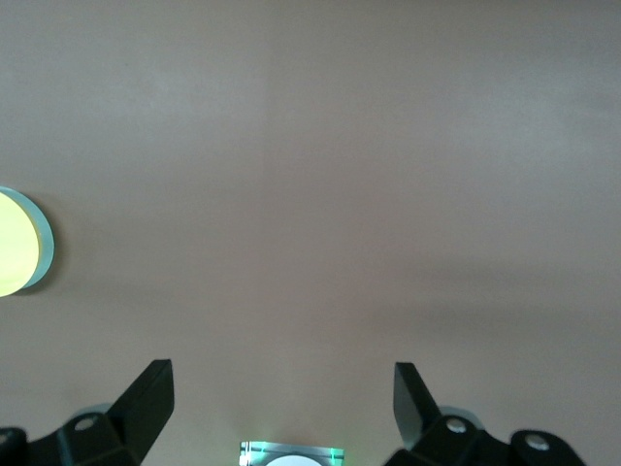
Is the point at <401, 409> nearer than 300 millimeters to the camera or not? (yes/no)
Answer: yes
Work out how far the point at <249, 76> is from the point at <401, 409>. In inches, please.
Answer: 21.7 inches
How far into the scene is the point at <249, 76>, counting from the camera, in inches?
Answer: 22.6 inches
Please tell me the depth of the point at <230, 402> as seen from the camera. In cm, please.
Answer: 68.9 centimeters
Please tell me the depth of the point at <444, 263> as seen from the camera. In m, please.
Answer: 0.624 meters
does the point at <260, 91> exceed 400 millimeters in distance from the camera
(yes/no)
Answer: yes
